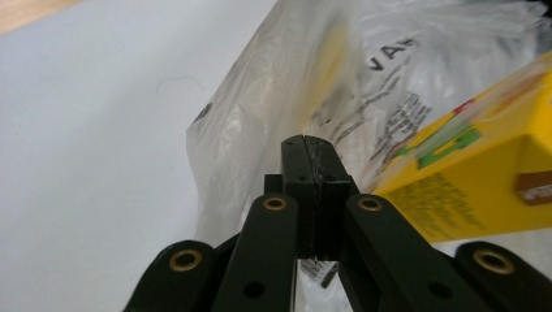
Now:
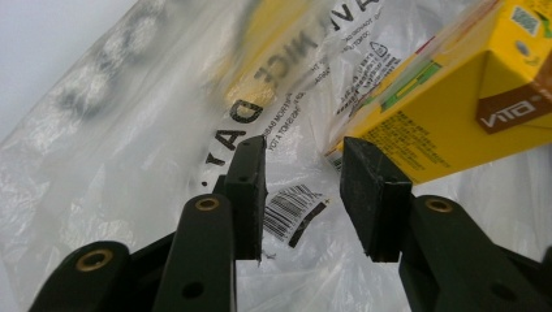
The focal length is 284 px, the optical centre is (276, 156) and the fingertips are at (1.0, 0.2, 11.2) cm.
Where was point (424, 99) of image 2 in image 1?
[463, 165]
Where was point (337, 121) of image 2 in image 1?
[371, 167]
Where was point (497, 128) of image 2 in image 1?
[536, 201]
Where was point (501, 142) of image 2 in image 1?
[540, 214]
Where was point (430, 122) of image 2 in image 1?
[468, 186]
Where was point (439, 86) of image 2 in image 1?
[479, 156]
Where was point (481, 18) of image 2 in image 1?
[522, 94]
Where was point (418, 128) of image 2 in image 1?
[455, 190]
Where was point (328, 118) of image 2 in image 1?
[362, 164]
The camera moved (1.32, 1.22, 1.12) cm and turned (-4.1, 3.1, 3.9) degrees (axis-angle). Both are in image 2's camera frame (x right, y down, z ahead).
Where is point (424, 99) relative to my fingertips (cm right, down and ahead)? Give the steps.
Same point in image 1: (463, 165)
Lens distortion: small
Corrected for the turn = (463, 165) rotated by (4.1, -3.1, -3.9) degrees = (442, 133)
Shift in y = 133 − 99 = 34 px
Pixels from centre = 133 − 156 = -23 px
Depth = (focal length × move down − pixels from centre × move ahead) ÷ shift = (284 × 1.22 − (-23) × 1.12) ÷ 34 = (346.48 − (-25.76)) ÷ 34 = 372.24 ÷ 34 = 10.9 cm
Right of the camera = (x − centre x) × depth ÷ focal length = (424 − 276) × 10.9 ÷ 284 = 5.7 cm
Down from the camera = (y − centre y) × depth ÷ focal length = (99 − 156) × 10.9 ÷ 284 = -2.2 cm
Offset = (right, down, depth) − fingertips = (5.7, -2.2, 10.9) − (1.0, 0.2, 11.2) = (4.7, -2.4, -0.3) cm
Between the fingers? no
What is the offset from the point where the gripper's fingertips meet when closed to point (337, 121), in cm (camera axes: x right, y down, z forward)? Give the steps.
Same point in image 1: (371, 167)
Lens distortion: small
Corrected for the turn = (371, 167) rotated by (4.1, -3.1, -3.9) degrees = (354, 141)
Shift in y = 141 − 121 = 20 px
Pixels from centre = 141 − 156 = -15 px
Depth = (focal length × move down − pixels from centre × move ahead) ÷ shift = (284 × 1.22 − (-15) × 1.12) ÷ 20 = (346.48 − (-16.8)) ÷ 20 = 363.28 ÷ 20 = 18.2 cm
Right of the camera = (x − centre x) × depth ÷ focal length = (337 − 276) × 18.2 ÷ 284 = 3.9 cm
Down from the camera = (y − centre y) × depth ÷ focal length = (121 − 156) × 18.2 ÷ 284 = -2.2 cm
Offset = (right, down, depth) − fingertips = (3.9, -2.2, 18.2) − (1.0, 0.2, 11.2) = (2.9, -2.4, 7.0) cm
Between the fingers? no
